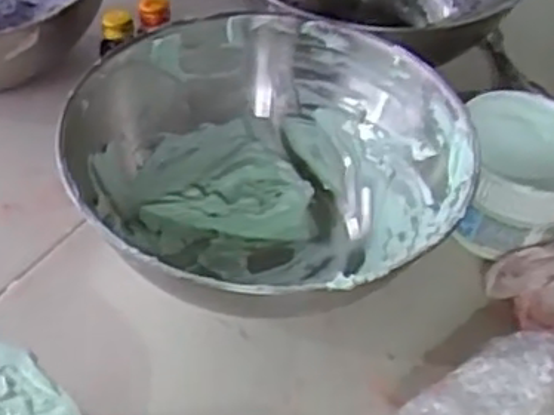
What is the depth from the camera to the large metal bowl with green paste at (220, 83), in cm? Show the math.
Edge pixels: (57, 165), (478, 165)
True size parallel to the image plane ≈ 27.2 cm
Apparent size = 478 - 57 = 421 px
Focal length ≈ 850 px
Distance = focal length * true size / apparent size = 850 * 27.2 / 421 = 54.9 cm
